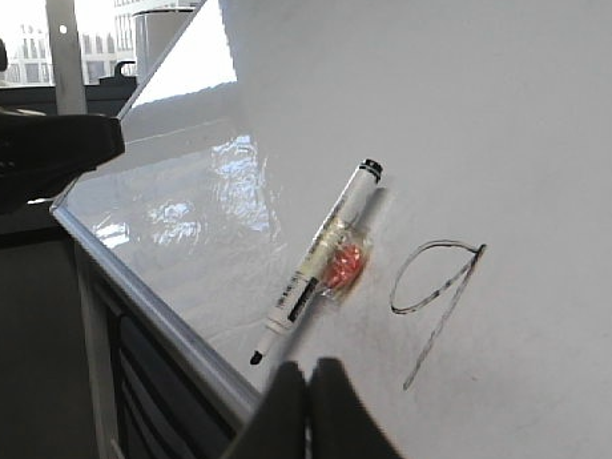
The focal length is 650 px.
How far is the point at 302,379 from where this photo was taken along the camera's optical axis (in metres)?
0.102

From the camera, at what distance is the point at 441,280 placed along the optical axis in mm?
329

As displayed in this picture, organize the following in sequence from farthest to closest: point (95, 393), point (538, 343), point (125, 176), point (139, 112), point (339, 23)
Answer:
point (95, 393) > point (139, 112) > point (125, 176) > point (339, 23) > point (538, 343)

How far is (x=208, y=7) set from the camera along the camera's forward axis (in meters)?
0.938

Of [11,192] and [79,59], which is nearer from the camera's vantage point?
[11,192]

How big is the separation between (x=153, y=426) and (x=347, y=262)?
0.443 m

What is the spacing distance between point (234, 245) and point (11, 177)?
0.587 feet

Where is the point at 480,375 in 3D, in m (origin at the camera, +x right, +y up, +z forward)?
(0.076, -0.063, 0.283)

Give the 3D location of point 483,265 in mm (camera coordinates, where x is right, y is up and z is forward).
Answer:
(86, -17, 314)

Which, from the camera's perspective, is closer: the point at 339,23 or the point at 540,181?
the point at 540,181

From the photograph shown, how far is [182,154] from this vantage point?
69.3 cm

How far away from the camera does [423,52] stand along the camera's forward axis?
45.2 centimetres

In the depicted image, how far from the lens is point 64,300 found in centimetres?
106.2

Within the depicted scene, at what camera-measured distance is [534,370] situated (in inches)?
10.49

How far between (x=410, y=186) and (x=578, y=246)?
4.83 inches

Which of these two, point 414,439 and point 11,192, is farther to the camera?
point 11,192

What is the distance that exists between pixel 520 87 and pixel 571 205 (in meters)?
0.095

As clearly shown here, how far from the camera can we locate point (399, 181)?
15.61 inches

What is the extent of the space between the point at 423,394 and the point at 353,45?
1.083 ft

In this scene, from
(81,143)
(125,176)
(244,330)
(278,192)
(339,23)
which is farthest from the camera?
(125,176)

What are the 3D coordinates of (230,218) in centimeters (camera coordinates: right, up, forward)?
(-6.2, 0.9, 53.7)

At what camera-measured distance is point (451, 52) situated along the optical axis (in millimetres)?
428

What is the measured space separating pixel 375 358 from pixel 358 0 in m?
0.364
